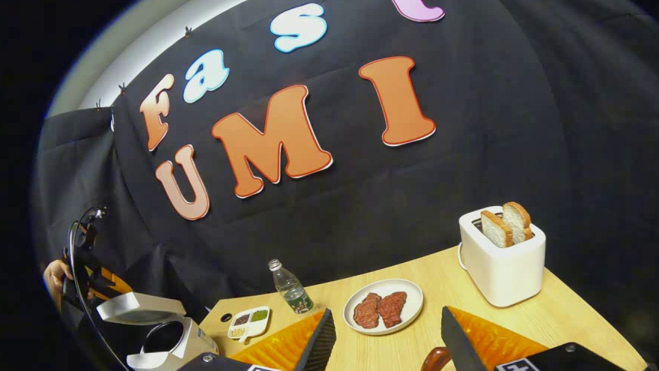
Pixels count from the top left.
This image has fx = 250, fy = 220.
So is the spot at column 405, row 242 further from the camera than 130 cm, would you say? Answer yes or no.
No.
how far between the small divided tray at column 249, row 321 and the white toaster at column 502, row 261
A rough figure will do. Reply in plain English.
I get 73 cm.
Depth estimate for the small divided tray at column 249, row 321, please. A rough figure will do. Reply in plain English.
63 cm from the camera.
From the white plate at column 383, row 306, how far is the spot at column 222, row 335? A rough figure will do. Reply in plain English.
59 cm or so.
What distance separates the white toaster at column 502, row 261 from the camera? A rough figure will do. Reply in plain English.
It's roughly 30 cm from the lens.
